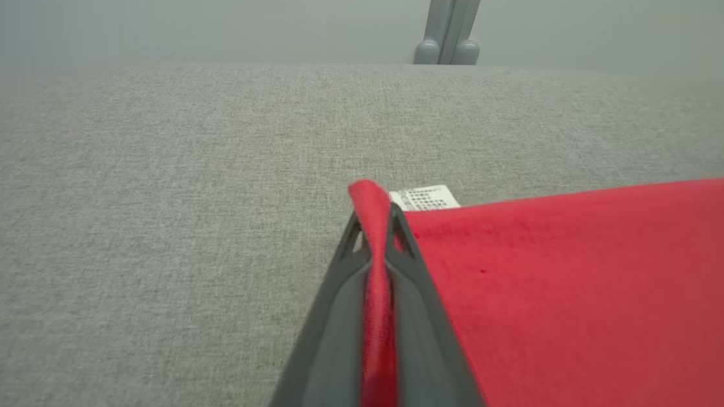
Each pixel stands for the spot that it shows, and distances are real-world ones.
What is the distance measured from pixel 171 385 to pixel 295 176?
0.313 feet

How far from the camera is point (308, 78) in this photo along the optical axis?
0.21 m

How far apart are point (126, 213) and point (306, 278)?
9.0cm

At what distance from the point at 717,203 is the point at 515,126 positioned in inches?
4.02

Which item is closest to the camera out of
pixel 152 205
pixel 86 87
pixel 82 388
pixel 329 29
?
pixel 82 388

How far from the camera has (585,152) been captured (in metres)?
0.17

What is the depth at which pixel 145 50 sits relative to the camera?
49.4 cm

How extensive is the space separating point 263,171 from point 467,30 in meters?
0.48

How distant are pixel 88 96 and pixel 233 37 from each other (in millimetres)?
342

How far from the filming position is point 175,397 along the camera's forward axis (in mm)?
103

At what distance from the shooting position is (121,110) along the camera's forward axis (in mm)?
189

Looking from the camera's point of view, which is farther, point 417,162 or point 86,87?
point 86,87

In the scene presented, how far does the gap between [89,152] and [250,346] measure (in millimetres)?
144

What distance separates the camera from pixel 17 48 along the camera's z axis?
47.2 centimetres

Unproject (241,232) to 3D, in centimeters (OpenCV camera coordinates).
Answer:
(-5.2, 1.3, 13.8)

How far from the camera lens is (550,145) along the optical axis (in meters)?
0.17

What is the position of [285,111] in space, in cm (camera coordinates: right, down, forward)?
(-4.6, -5.5, 18.7)

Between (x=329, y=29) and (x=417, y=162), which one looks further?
(x=329, y=29)

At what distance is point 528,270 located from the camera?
0.403 feet

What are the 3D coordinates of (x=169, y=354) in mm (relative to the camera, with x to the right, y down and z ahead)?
(-67, 52, 110)

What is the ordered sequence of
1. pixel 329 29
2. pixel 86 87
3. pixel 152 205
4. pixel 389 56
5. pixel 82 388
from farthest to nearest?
pixel 389 56, pixel 329 29, pixel 86 87, pixel 152 205, pixel 82 388

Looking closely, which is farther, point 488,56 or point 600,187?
point 488,56

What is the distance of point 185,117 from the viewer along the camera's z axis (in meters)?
0.18
